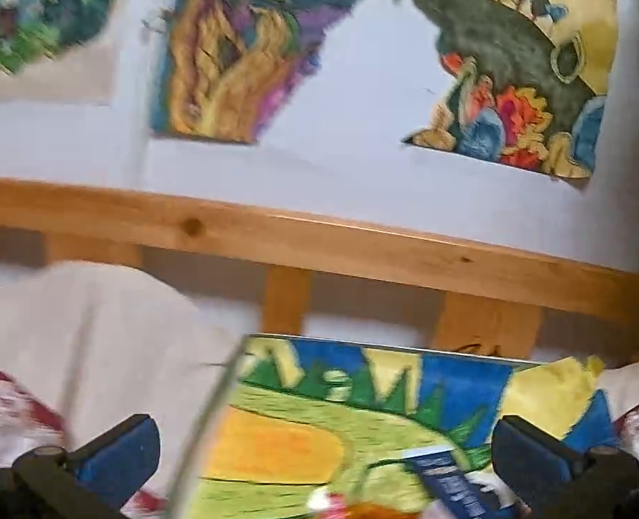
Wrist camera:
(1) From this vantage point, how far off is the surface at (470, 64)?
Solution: The distance from the camera to the surface at (470, 64) comes out to 21.6 inches.
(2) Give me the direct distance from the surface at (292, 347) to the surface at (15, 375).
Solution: In the real scene, the surface at (292, 347) and the surface at (15, 375) are separated by 10.6 inches, point to point.
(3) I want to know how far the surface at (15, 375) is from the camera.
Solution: The depth of the surface at (15, 375) is 15.5 inches.
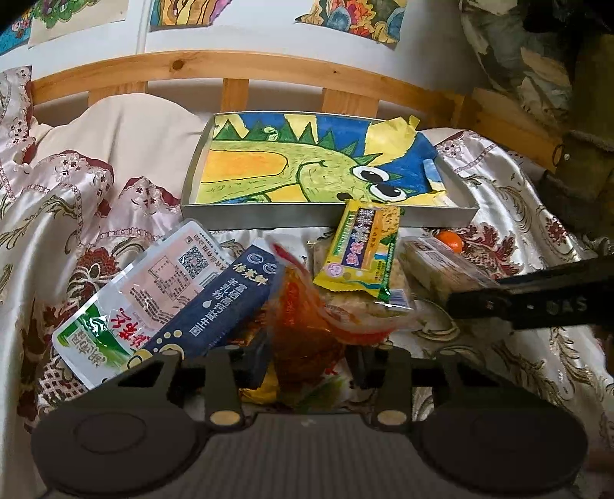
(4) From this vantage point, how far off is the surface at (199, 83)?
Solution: The distance from the camera to the surface at (199, 83) comes out to 15.6 inches.
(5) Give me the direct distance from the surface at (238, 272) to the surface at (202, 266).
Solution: In the real scene, the surface at (238, 272) and the surface at (202, 266) are separated by 1.7 inches, point to point.
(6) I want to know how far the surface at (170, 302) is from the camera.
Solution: The depth of the surface at (170, 302) is 7.6 inches.
